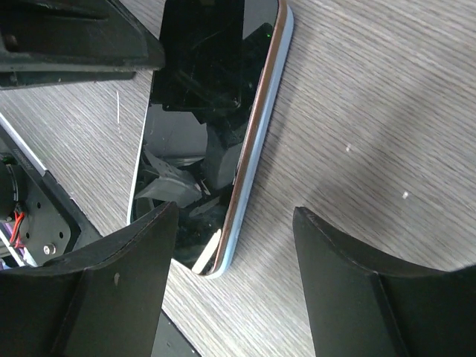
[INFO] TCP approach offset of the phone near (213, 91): 0.056 meters.
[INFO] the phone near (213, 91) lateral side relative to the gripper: Left.
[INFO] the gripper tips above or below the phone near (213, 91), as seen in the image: Below.
